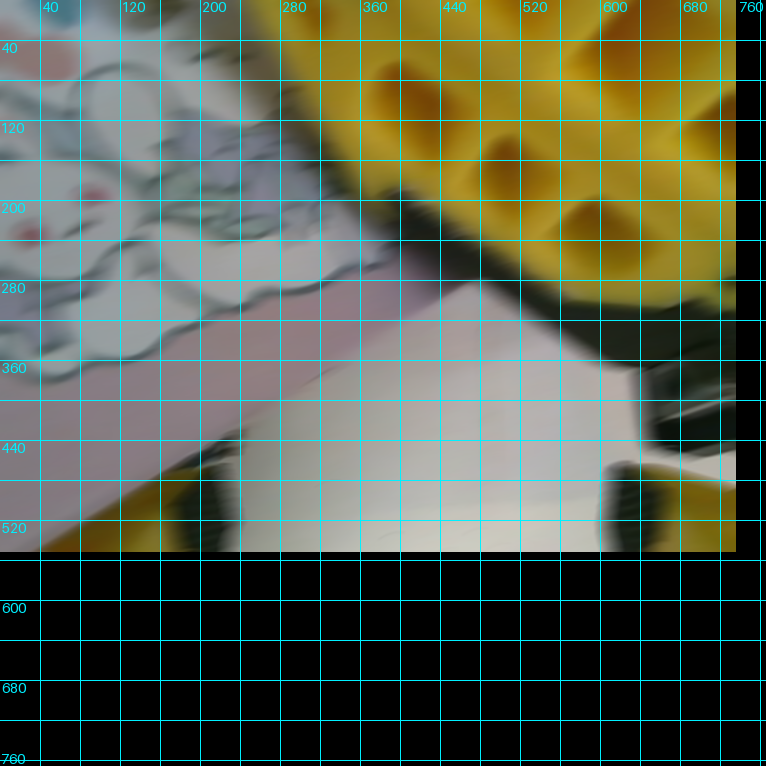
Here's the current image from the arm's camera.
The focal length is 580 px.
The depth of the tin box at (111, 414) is 1.8 in.
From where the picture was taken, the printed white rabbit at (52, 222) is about 1.9 in away.
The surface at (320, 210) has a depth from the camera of 2.7 in.
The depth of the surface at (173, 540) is 3.0 in.
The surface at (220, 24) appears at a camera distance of 2.6 in.
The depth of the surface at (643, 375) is 4.1 in.
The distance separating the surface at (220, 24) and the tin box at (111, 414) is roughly 1.7 in.
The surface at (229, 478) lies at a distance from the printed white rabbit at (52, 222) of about 3.9 in.
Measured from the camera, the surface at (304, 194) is 2.7 in away.
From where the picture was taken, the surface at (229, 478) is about 5.3 in away.
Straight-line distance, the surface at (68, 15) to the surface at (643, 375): 4.0 in.
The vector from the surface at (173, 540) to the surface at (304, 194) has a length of 1.9 in.
